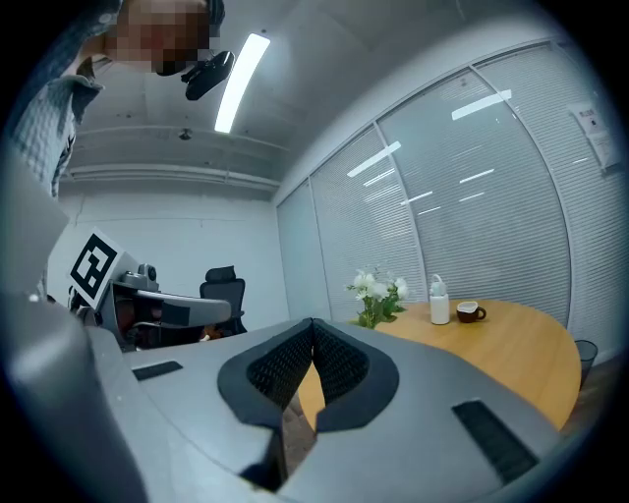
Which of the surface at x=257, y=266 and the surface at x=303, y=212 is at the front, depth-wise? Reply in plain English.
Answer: The closer one is the surface at x=303, y=212.
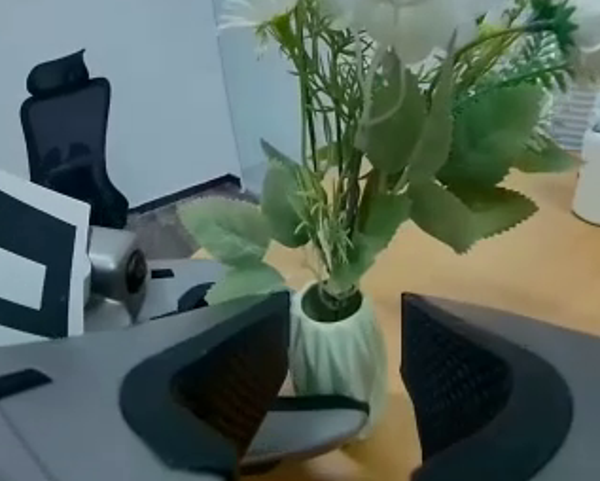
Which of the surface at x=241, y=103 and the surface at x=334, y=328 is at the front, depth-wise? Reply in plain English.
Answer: The closer one is the surface at x=334, y=328.
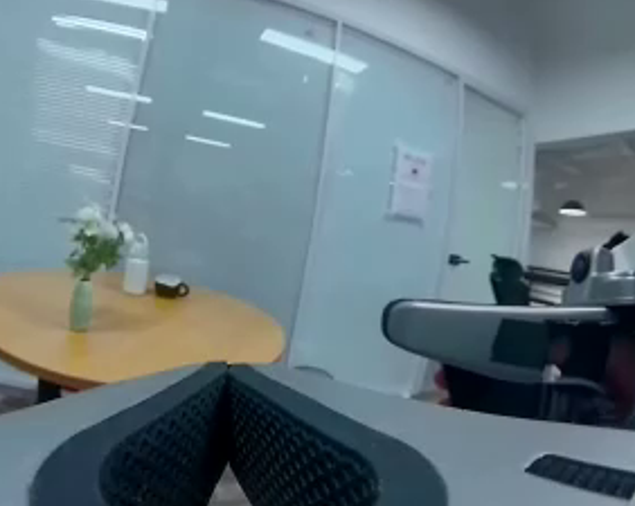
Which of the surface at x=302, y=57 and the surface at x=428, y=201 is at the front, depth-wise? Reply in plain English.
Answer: The closer one is the surface at x=302, y=57.
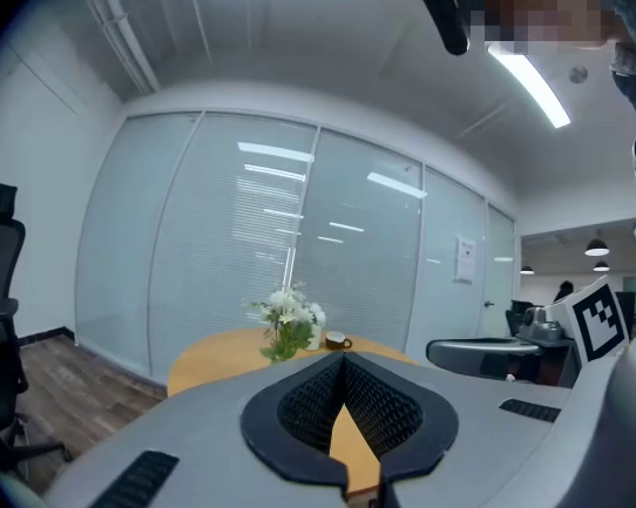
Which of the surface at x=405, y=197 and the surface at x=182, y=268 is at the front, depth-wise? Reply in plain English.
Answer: The closer one is the surface at x=182, y=268.
